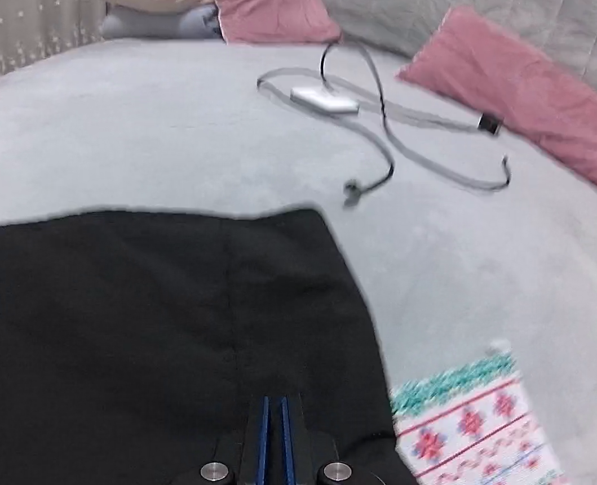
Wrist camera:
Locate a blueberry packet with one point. no blueberry packet visible
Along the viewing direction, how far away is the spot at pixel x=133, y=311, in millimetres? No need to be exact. 141
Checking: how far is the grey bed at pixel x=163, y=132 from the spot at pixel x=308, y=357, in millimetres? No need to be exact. 271
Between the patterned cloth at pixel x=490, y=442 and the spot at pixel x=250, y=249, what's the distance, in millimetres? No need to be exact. 155
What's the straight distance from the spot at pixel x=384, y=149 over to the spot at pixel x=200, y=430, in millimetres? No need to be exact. 321
